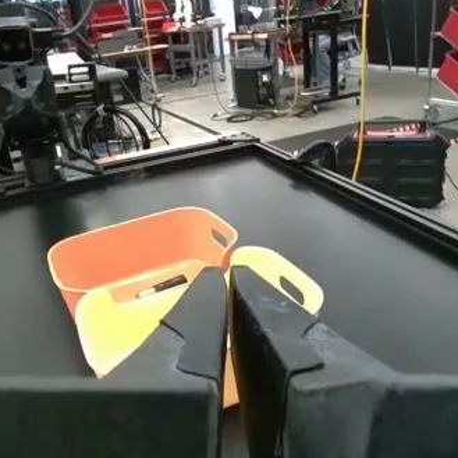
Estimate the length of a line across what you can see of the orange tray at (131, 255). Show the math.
Actual span ≈ 16.2 cm
Opposite edges: (55, 282), (232, 229)
Apparent span = √((232 − 55)² + (282 − 229)²) = 185 px
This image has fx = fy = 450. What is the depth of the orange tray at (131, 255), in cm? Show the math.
Distance from the camera = focal length × actual span / apparent span = 450 × 16.2 / 185 = 39.4 cm
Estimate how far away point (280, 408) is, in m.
0.07
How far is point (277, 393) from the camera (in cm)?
6.7
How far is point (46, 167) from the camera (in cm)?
71.5
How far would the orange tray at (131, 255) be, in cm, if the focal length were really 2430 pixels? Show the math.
Distance from the camera = focal length × actual span / apparent span = 2430 × 16.2 / 185 = 212.8 cm
